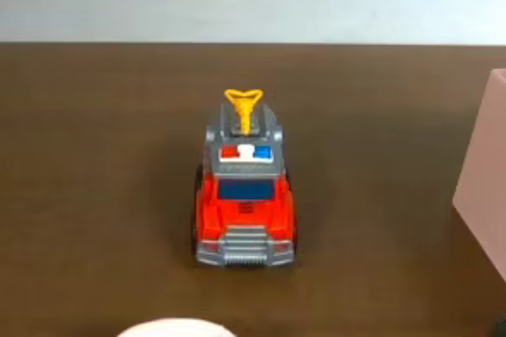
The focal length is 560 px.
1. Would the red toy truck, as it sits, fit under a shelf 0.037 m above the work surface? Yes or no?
No
